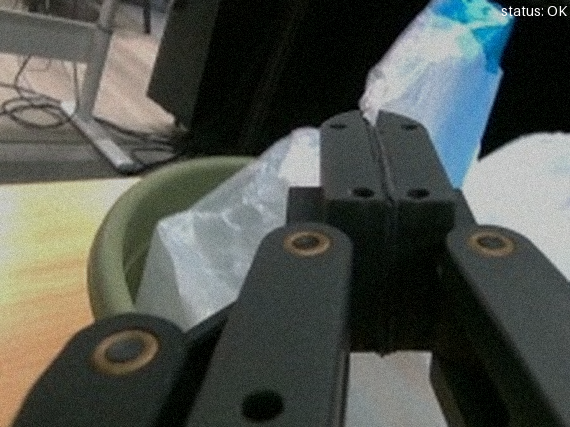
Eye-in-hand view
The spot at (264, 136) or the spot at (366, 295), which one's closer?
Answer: spot at (366, 295)
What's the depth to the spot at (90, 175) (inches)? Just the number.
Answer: 74.7
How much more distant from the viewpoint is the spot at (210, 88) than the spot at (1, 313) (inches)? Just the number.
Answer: 60.0
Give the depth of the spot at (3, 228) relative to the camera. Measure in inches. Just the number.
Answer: 19.8
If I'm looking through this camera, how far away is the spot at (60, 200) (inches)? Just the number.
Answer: 22.5
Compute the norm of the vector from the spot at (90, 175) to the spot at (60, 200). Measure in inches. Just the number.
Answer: 54.9
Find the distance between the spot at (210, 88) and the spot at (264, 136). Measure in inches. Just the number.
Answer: 12.2
